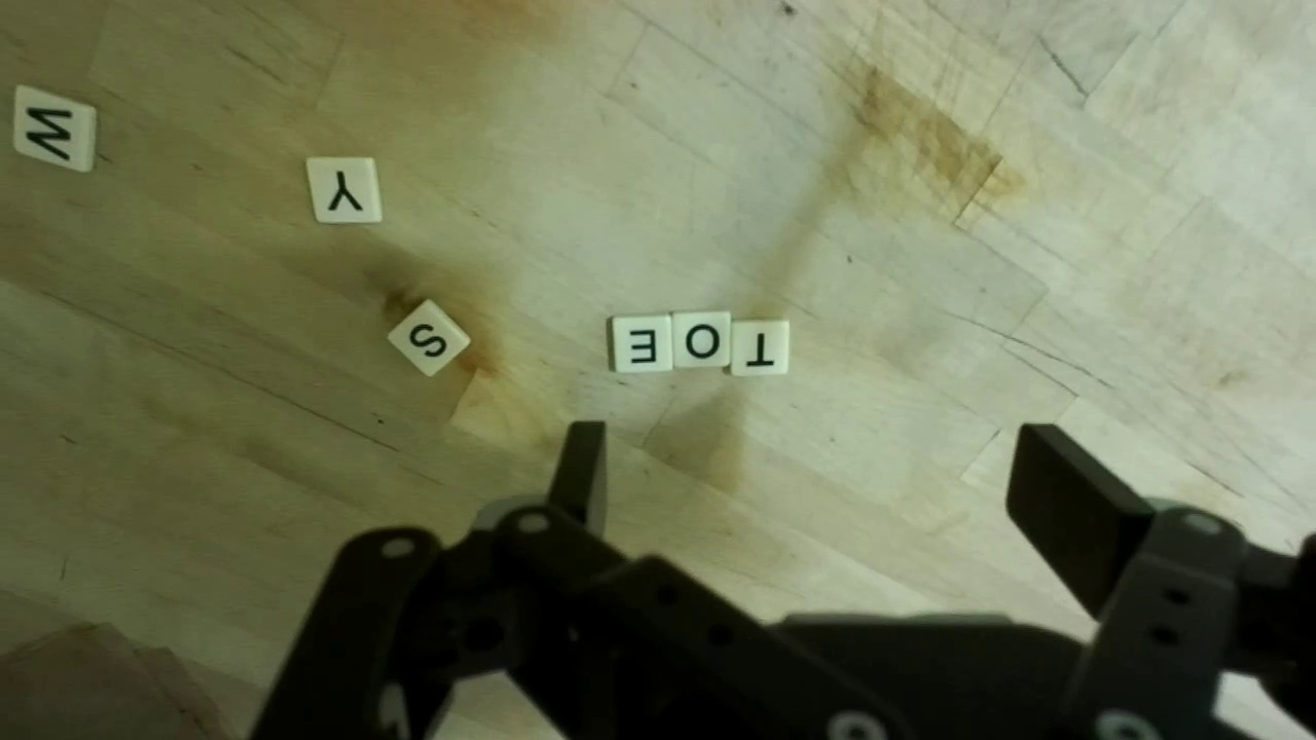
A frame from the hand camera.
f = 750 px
Give the depth of the tile seen at (x=427, y=337) relative to the camera. Report lengths in inches. ~9.3in
Give me the width of the tile seen at (x=427, y=337), please. Report lengths in inches. ~0.7in
